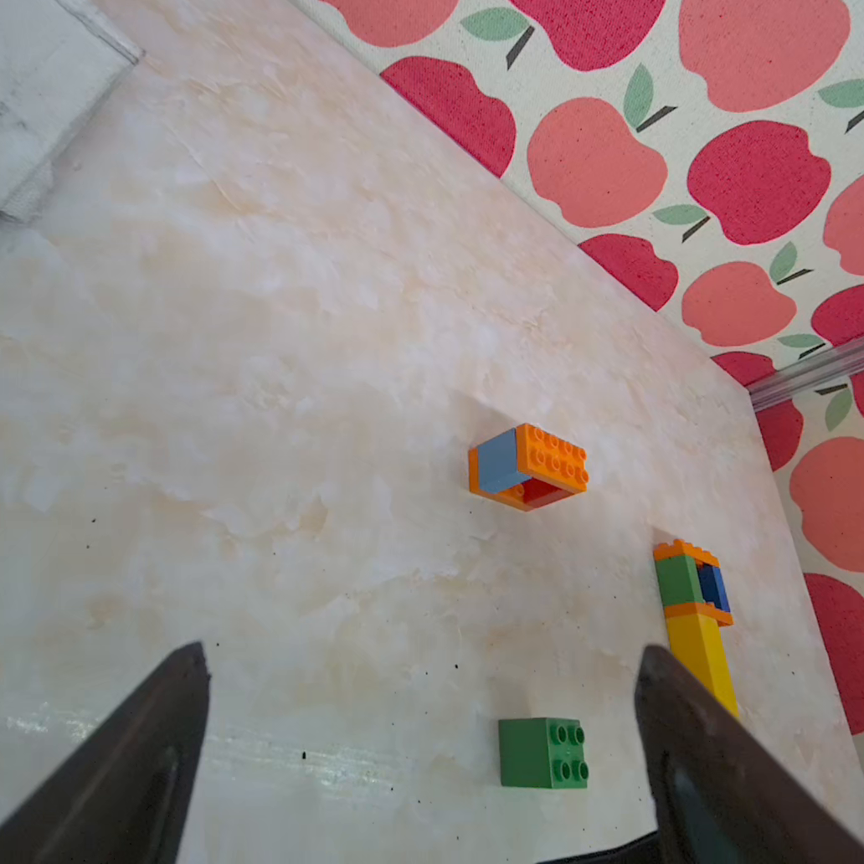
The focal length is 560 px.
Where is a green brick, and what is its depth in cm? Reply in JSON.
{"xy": [542, 743], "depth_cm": 32.3}
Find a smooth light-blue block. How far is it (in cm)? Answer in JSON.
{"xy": [496, 454], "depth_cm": 40.6}
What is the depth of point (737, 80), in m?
0.59
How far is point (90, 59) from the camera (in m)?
0.28
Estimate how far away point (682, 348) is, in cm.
82.3
